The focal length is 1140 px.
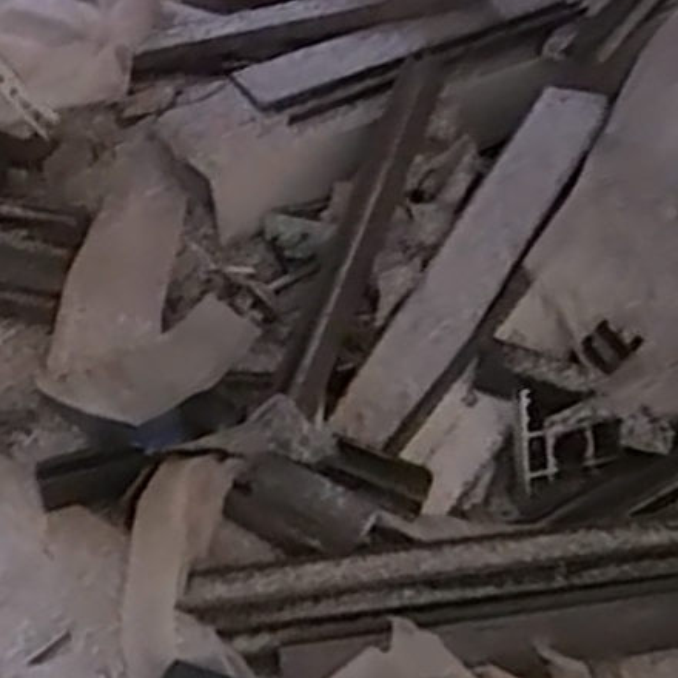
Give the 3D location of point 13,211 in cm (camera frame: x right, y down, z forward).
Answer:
(-23.3, -9.1, 79.4)

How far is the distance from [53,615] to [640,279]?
1.309 feet

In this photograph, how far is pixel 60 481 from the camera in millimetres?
659

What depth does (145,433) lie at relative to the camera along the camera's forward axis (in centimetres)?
68.9

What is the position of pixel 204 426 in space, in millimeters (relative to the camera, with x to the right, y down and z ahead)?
(-85, 55, 715)

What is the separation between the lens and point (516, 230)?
0.733 meters

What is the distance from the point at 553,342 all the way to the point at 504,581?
0.497 ft

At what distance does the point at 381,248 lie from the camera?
739 mm

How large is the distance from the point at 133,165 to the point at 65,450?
0.738 ft

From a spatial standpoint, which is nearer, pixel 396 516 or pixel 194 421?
pixel 396 516

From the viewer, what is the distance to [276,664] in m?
0.586

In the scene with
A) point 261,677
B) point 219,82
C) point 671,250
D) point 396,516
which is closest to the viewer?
point 261,677

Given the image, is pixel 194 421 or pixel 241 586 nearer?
pixel 241 586

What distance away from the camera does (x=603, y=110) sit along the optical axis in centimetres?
76.6

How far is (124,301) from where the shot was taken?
2.464 feet

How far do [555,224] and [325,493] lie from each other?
0.222 m

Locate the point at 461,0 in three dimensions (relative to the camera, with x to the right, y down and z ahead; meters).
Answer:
(0.092, -0.257, 0.861)

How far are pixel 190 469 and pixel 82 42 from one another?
0.362 m

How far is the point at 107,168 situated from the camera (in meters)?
0.815

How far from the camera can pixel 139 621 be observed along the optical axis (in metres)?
0.599

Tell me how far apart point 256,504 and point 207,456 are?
3.9cm

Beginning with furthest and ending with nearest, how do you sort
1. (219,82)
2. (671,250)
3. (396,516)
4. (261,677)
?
(219,82), (671,250), (396,516), (261,677)
